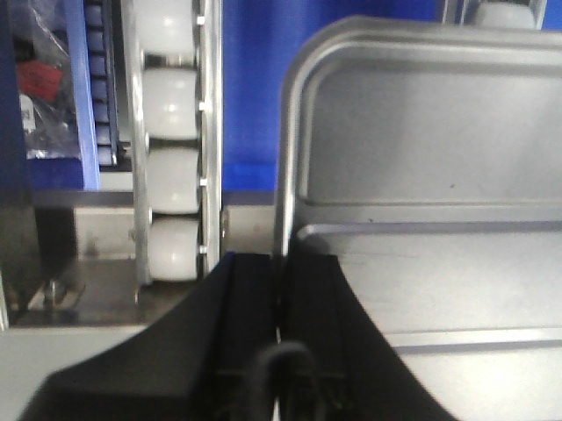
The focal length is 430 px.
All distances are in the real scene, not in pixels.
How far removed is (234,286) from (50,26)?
64.6cm

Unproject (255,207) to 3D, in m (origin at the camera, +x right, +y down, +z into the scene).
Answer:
(-0.008, 0.008, 0.229)

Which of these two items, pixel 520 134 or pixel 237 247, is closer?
pixel 520 134

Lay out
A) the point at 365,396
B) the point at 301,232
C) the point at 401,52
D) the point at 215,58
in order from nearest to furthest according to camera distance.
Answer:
the point at 365,396
the point at 401,52
the point at 301,232
the point at 215,58

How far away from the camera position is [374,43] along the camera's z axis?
0.342 ft

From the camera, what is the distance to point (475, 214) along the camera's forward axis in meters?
0.146

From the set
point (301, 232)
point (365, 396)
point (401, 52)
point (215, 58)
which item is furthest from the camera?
point (215, 58)

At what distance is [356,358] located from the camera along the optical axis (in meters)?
0.072

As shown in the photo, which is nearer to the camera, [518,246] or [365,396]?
[365,396]

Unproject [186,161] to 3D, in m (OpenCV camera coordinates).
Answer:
(-0.039, -0.014, 0.202)

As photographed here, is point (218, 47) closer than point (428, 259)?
No

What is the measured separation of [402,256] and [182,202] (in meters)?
0.106

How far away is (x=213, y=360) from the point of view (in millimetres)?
69

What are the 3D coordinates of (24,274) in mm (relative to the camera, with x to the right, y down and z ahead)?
(-118, 39, 208)

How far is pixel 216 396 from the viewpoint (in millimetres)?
68

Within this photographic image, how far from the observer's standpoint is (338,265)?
116 mm

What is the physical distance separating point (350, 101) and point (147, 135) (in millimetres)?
114

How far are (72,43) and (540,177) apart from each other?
1.960 ft

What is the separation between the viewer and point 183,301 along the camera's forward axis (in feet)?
0.293

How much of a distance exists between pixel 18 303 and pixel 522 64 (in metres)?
0.221

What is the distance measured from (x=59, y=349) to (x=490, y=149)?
0.204 metres

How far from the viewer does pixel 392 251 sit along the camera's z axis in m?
0.147

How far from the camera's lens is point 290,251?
118 mm
